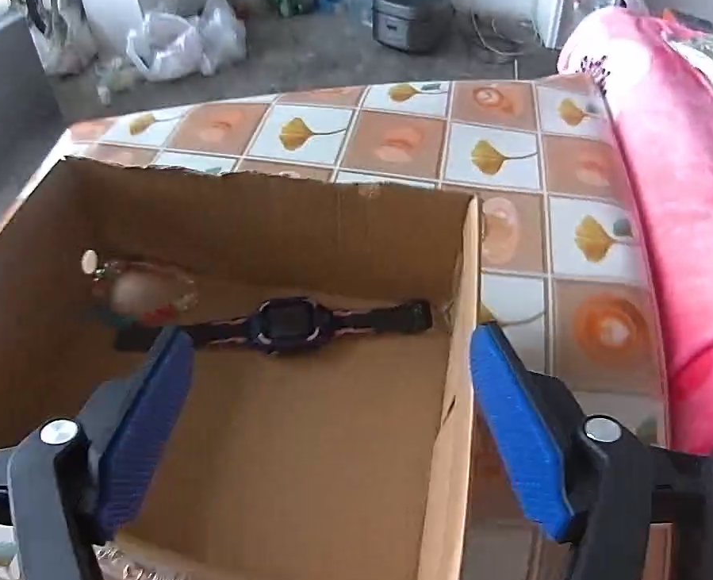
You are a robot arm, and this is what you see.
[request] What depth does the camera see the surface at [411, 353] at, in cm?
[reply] The surface at [411, 353] sits about 30.2 cm away.
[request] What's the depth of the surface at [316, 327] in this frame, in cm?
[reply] Roughly 29.7 cm.
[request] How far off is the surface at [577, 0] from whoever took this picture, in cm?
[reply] Estimated at 139.8 cm.
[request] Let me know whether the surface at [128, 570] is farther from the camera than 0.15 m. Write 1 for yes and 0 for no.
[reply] 1
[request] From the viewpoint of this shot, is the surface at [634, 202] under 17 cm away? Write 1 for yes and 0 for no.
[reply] 0
